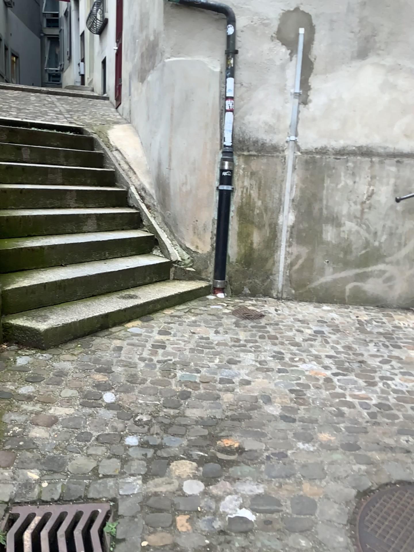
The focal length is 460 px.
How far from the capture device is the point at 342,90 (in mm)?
3936

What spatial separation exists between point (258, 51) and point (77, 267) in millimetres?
2387

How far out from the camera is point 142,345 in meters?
2.99

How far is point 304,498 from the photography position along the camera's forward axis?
175 centimetres

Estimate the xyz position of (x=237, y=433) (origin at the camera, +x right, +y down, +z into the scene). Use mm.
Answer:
(145, 765, 2143)

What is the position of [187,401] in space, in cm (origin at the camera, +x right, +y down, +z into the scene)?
(-10, 69, 239)

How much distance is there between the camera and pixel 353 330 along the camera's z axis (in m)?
3.50

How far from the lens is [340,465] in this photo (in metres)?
1.95

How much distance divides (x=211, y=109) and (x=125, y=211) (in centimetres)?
129

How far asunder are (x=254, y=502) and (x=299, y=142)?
3.09 meters

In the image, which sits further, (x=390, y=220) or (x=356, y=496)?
(x=390, y=220)

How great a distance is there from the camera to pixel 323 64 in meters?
3.93

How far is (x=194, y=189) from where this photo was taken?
4129mm

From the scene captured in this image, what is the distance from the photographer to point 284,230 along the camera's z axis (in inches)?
160

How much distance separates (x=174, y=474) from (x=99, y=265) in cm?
216

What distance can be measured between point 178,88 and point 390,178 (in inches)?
80.1

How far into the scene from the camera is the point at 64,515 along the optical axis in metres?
1.65

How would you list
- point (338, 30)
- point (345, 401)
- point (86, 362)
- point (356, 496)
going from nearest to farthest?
point (356, 496) → point (345, 401) → point (86, 362) → point (338, 30)

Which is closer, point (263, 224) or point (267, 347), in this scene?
point (267, 347)

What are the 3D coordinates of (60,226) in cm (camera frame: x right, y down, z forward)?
(-125, -37, 393)

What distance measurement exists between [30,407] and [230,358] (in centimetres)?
123

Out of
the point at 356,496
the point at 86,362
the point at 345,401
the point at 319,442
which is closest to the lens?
the point at 356,496

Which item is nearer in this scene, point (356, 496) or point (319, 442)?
point (356, 496)
